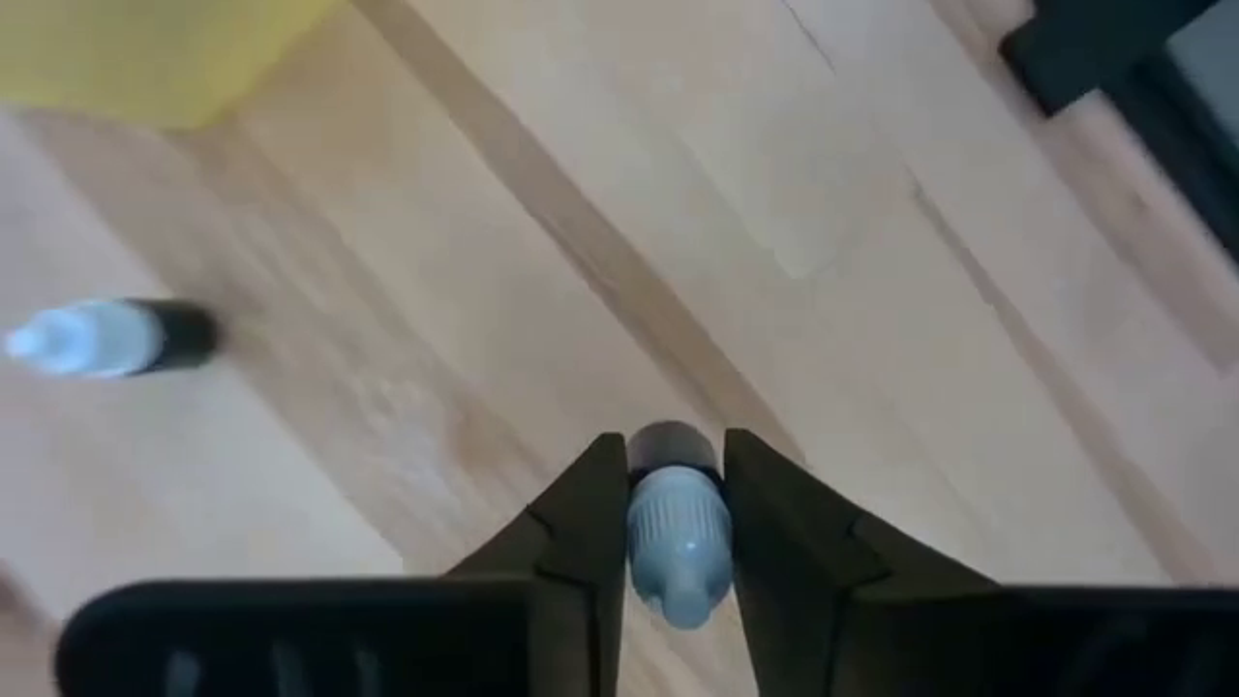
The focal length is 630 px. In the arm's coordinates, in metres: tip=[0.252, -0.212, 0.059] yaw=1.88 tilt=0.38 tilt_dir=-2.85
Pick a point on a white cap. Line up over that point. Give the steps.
White cap: at (97, 337)
Where the gripper would land: (682, 464)
Error right in the picture ≈ -0.123 m
Error up in the picture ≈ 0.023 m
Picture right, in the arm's axes = (cos(yaw), sin(yaw)) = (cos(1.88), sin(1.88)) = (-0.304, 0.953)
Picture up, in the arm's axes = (-sin(yaw), cos(yaw)) = (-0.953, -0.304)
Move = error right × picture right + error up × picture up = -0.123 × (-0.304, 0.953) + 0.023 × (-0.953, -0.304) = (0.015, -0.124) m
New position = tip + move = (0.252, -0.212) + (0.015, -0.124) = (0.267, -0.336) m
Length of the move = √(0.015² + (-0.124)²) = 0.125 m
Already lined up (within 0.02 m)? 0.125 ≥ 0.02, so no
